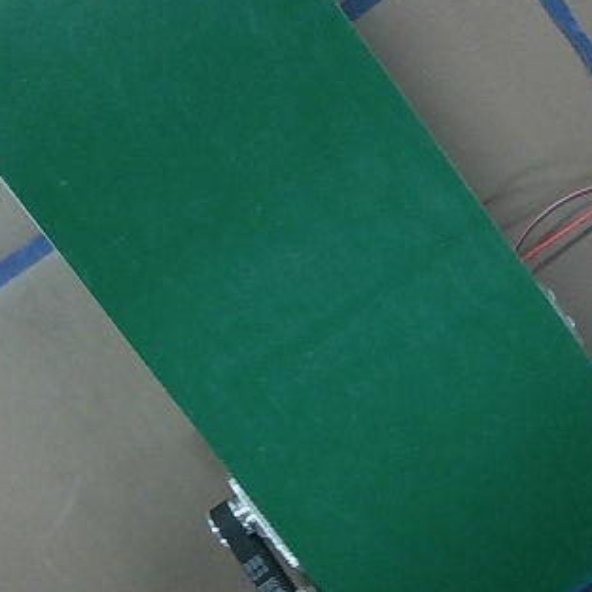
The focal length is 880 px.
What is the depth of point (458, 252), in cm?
35.8
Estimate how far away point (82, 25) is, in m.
0.34
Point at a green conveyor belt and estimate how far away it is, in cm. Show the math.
Position in the image: (114, 16)
Opposite edges: (88, 285), (376, 62)
Size in the image = sqrt((376 - 88)^2 + (285 - 62)^2) = 364 px
Real size: about 14.5 cm
Depth = focal length * real size / size in the image = 880 * 14.5 / 364 = 35.1 cm
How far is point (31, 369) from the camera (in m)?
0.43
